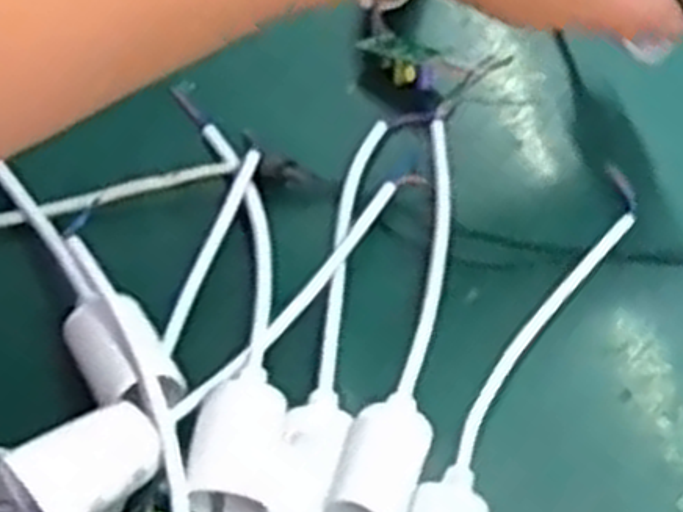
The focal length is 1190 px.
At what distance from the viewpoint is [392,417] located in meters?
0.43

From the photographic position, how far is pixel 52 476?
40.8cm

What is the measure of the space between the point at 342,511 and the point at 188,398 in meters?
0.07

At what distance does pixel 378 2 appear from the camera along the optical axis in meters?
0.55

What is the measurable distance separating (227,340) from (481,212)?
0.382 feet

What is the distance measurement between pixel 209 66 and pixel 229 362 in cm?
16.7

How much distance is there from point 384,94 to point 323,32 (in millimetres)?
43

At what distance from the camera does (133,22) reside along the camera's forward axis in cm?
38.4

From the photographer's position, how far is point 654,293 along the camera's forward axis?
47.2 centimetres

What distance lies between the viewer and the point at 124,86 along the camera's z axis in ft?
1.32

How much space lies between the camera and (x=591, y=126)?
536 mm

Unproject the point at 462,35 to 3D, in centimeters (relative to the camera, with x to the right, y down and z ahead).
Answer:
(5.7, -10.3, 55.3)

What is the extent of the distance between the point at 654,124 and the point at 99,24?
0.47 m

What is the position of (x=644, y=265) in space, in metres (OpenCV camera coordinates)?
(0.125, 0.004, 0.479)

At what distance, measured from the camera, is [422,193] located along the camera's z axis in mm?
503

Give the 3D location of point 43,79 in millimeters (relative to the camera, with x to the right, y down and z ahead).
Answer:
(-88, -54, 385)

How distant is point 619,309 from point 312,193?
5.43 inches

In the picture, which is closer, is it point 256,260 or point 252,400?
point 252,400

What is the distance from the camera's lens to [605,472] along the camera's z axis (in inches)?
17.02
